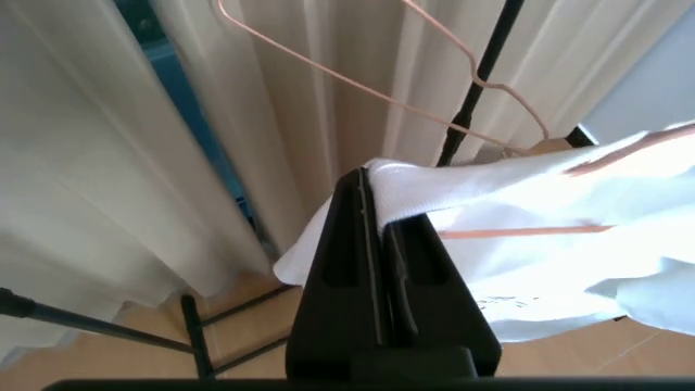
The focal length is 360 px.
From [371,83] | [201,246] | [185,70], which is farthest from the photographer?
[201,246]

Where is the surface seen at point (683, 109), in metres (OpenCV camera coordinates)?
(1.142, -0.296, 1.176)

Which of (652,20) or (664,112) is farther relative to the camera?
(664,112)

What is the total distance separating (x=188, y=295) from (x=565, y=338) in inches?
52.89

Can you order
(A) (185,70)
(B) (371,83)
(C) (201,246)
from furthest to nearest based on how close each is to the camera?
(C) (201,246) → (B) (371,83) → (A) (185,70)

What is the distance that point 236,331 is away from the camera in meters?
1.229

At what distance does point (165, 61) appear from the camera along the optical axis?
20.76 inches

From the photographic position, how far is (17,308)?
0.495 metres

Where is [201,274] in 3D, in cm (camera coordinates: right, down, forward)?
(-46.0, 24.9, 113.1)

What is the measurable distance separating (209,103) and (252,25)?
151 mm

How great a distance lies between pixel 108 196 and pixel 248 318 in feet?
2.411

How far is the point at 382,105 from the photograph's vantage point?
81.0cm

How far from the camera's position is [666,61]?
1127 millimetres

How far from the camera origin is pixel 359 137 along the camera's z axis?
0.907m

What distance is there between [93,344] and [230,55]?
4.066ft

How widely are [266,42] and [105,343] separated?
124.9cm

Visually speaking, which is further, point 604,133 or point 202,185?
point 604,133

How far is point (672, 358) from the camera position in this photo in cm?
117.3

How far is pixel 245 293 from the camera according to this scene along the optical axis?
129.8cm

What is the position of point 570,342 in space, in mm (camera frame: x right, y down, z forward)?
(782, 504, 1206)

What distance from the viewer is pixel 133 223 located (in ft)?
2.513

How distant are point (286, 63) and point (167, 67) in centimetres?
19.4

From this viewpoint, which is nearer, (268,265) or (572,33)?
(572,33)
